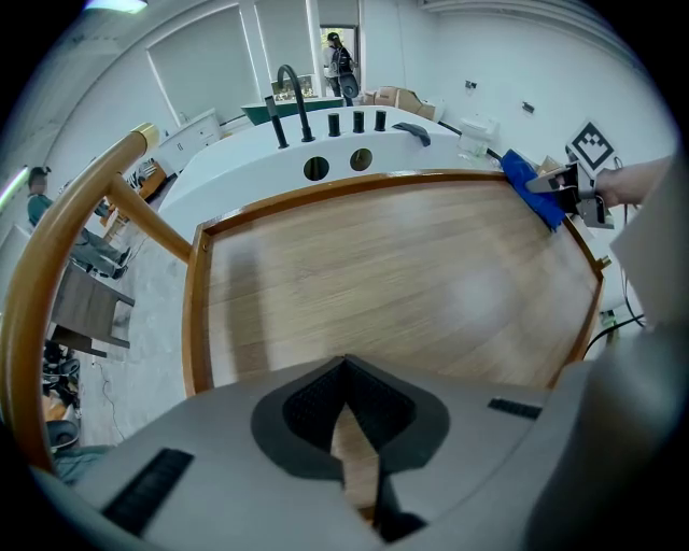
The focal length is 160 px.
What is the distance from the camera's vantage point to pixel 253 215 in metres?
0.155

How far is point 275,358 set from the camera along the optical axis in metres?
0.116

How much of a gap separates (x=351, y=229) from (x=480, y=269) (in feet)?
0.437

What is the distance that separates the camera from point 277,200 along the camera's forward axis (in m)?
0.155

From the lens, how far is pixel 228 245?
0.148 meters

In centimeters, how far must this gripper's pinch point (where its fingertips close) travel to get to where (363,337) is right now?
1.4

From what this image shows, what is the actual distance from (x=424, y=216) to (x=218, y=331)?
0.227m

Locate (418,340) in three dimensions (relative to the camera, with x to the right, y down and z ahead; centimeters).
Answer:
(5.9, 5.1, 11.8)

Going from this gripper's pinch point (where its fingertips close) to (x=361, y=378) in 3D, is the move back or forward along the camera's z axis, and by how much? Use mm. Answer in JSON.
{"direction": "back", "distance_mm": 23}

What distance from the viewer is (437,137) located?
0.580 metres

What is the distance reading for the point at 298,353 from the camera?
0.117m

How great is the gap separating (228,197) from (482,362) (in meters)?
0.817

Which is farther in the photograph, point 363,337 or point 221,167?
point 221,167

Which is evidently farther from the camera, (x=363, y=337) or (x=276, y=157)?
(x=276, y=157)

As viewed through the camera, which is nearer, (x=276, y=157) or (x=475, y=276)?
(x=475, y=276)

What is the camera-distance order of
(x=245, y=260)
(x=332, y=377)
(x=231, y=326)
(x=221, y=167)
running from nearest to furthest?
(x=332, y=377) → (x=231, y=326) → (x=245, y=260) → (x=221, y=167)

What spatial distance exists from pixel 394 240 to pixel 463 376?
0.135 meters

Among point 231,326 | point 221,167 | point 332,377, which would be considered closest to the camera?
point 332,377

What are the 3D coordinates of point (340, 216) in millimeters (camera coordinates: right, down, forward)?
(-3, -60, 156)

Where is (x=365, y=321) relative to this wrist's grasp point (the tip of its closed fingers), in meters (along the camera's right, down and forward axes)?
(0.009, -0.018, 0.016)

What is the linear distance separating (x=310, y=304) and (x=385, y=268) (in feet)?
0.224

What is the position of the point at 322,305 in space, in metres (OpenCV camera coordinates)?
(-0.017, 0.022, 0.123)

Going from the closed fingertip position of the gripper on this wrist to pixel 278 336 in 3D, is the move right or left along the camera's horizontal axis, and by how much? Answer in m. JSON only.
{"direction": "left", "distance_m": 0.062}

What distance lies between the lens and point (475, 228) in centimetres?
15.0

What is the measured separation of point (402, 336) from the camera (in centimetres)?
11.9

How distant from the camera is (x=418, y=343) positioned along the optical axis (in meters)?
0.117

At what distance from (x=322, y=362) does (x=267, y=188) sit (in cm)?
69.0
